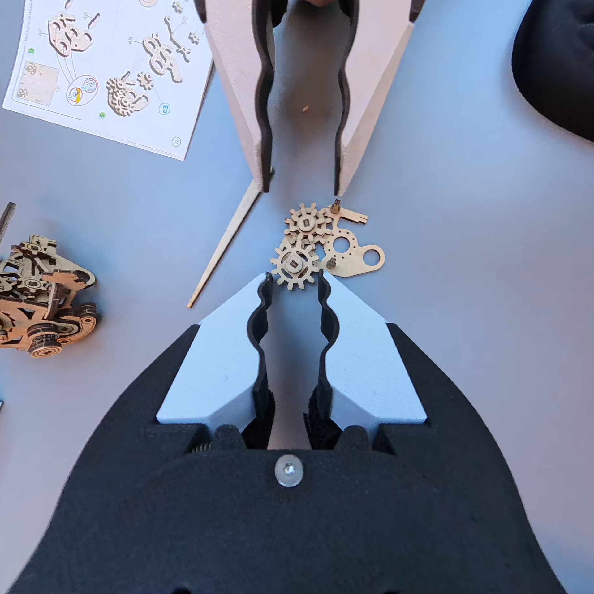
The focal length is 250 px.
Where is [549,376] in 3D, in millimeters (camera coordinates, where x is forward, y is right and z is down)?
(145, 147, 46)

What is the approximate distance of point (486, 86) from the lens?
0.15m

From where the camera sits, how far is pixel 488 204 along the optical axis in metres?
0.15

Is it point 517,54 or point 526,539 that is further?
point 517,54

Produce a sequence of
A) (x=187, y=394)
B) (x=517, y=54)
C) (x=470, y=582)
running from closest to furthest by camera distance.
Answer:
(x=470, y=582)
(x=187, y=394)
(x=517, y=54)

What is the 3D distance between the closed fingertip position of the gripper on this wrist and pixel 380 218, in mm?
62

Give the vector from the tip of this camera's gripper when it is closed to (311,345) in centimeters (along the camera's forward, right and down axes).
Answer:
(0.4, 1.0, 4.5)

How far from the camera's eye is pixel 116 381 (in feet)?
0.55

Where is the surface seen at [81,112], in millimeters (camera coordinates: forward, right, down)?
(172, -149, -127)

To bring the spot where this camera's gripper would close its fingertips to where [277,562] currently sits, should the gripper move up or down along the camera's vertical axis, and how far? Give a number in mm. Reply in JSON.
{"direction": "down", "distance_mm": 56}

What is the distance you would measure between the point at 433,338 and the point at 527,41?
177 millimetres

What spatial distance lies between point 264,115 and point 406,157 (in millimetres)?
92

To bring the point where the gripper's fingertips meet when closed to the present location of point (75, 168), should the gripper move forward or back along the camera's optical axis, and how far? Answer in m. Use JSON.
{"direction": "forward", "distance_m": 0.019}

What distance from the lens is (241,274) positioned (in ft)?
0.53

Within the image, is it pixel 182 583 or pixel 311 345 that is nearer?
pixel 182 583

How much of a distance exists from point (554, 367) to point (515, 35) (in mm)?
198

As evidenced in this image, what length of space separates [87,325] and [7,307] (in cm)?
3.7

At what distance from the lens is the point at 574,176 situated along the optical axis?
14.6cm

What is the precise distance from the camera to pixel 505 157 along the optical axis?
149 mm

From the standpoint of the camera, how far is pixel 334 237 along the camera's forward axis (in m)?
0.15

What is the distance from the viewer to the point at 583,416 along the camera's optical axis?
5.63 inches

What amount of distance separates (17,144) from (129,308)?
14.3 cm

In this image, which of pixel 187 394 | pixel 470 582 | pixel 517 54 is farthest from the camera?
pixel 517 54

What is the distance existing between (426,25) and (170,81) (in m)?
0.17

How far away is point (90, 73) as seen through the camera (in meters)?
0.17

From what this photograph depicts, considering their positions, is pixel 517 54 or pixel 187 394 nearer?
pixel 187 394

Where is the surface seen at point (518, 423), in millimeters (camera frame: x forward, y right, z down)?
(146, 130, 74)
